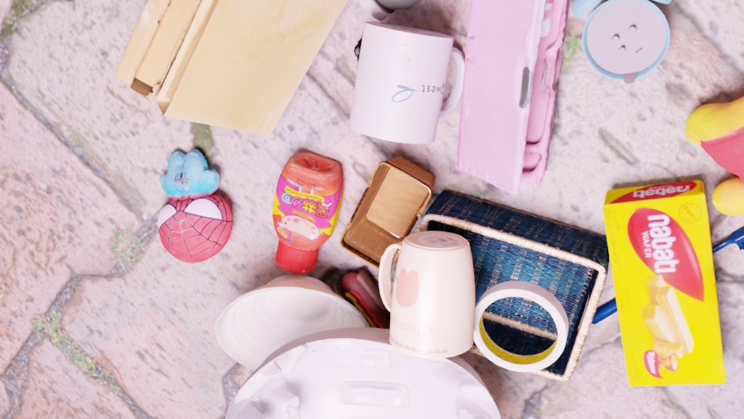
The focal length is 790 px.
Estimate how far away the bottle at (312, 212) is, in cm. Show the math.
Endpoints: (315, 152), (291, 273)
True span ≈ 13.6 cm
Span in the image = √((315 - 291)² + (273 - 152)²) = 123 px
Distance from the camera = focal length × true span / span in the image = 790 × 13.6 / 123 = 87.3 cm
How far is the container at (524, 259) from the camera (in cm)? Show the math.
Endpoints: (414, 228), (602, 284)
True span ≈ 20.4 cm
Span in the image = √((602 - 414)² + (284 - 228)²) = 196 px
Distance from the camera = focal length × true span / span in the image = 790 × 20.4 / 196 = 82.2 cm
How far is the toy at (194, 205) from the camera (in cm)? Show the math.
Endpoints: (196, 147), (186, 262)
True span ≈ 13.3 cm
Span in the image = √((196 - 186)² + (262 - 147)²) = 115 px
Distance from the camera = focal length × true span / span in the image = 790 × 13.3 / 115 = 91.4 cm
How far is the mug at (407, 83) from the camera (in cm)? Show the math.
Endpoints: (407, 27), (407, 144)
True span ≈ 11.0 cm
Span in the image = 144 - 27 = 117 px
Distance from the camera = focal length × true span / span in the image = 790 × 11.0 / 117 = 74.3 cm
